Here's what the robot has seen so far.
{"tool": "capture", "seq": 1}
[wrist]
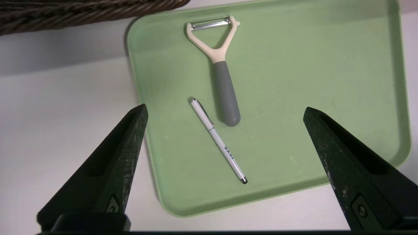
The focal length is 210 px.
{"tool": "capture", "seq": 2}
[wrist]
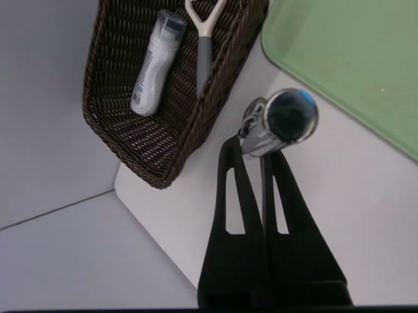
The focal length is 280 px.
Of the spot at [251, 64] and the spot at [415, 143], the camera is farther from the spot at [251, 64].
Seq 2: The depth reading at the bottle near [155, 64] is 395 millimetres.
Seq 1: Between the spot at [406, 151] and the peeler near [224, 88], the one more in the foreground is the peeler near [224, 88].
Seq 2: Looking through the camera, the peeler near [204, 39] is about 359 millimetres away.
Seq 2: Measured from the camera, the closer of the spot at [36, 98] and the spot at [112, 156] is the spot at [36, 98].
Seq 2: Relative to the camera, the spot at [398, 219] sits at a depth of 284 millimetres.
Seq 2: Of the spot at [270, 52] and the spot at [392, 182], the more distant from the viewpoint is the spot at [270, 52].
